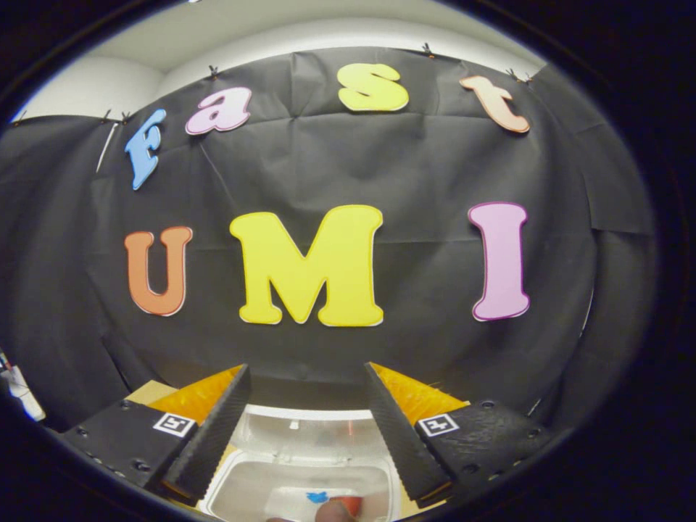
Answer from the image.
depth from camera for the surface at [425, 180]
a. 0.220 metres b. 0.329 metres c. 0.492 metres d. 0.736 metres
c. 0.492 metres
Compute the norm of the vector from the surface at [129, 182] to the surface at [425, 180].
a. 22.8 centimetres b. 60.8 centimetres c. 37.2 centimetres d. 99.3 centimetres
d. 99.3 centimetres
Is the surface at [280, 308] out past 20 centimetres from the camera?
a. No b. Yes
b. Yes
